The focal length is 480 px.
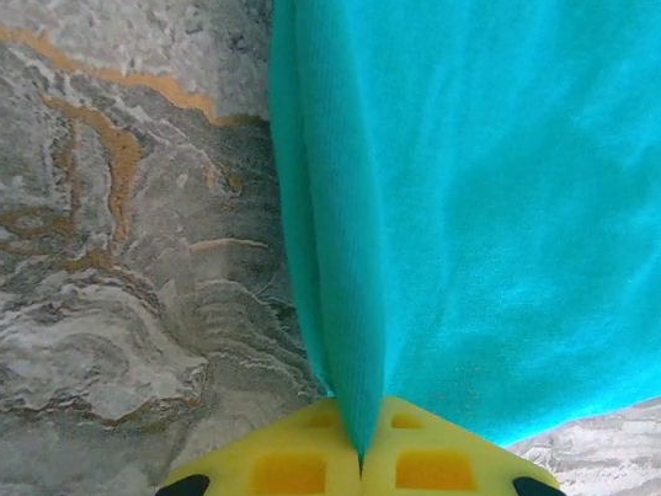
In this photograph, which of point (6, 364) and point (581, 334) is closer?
point (6, 364)

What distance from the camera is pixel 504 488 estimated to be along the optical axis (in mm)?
60

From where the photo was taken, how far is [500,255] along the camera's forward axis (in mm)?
105

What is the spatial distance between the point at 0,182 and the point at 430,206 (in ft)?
0.23

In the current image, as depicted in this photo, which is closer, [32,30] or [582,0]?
[32,30]

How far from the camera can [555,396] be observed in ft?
0.39

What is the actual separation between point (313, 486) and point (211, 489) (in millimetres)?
17

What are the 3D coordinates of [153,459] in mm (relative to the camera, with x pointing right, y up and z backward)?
(-31, -37, -85)

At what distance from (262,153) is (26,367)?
5.0 centimetres

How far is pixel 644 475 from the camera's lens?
17.8 centimetres

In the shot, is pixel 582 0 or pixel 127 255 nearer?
pixel 127 255

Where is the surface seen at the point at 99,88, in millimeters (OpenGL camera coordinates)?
(-34, 24, -73)

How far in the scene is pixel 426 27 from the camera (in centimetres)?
8.8

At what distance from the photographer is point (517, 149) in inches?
4.10

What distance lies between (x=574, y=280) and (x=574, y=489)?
83mm

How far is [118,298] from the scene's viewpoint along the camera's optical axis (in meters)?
0.08

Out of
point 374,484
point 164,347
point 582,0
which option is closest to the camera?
point 374,484

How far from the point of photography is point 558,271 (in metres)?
0.11

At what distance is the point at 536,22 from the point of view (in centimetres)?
9.8

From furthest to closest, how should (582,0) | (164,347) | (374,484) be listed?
(582,0) → (164,347) → (374,484)

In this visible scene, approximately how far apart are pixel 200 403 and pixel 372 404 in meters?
0.03

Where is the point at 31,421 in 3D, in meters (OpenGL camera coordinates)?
(-0.045, -0.026, -0.075)

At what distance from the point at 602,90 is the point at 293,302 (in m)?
0.09
